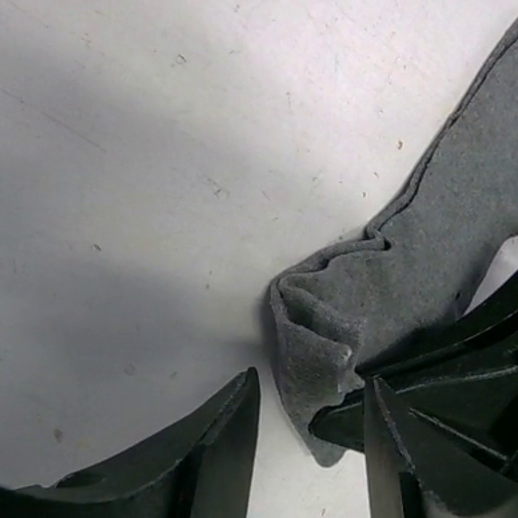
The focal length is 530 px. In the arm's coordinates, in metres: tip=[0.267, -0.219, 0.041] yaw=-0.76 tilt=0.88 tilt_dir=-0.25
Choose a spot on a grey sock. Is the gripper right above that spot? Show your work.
Grey sock: at (501, 190)
Spot straight below the gripper: (235, 343)
Error right in the image ≈ 0.126 m
Error up in the image ≈ 0.031 m
Image right, in the arm's axes = (cos(yaw), sin(yaw)) = (cos(-0.76), sin(-0.76)) = (0.725, -0.689)
Image up, in the arm's axes = (-sin(yaw), cos(yaw)) = (0.689, 0.725)
Move = error right × image right + error up × image up = 0.126 × (0.725, -0.689) + 0.031 × (0.689, 0.725) = (0.113, -0.064) m
New position = tip + move = (0.267, -0.219) + (0.113, -0.064) = (0.380, -0.283) m
Length of the move = √(0.113² + (-0.064)²) = 0.130 m
Lined up (within 0.02 m)? 0.130 ≥ 0.02, so no
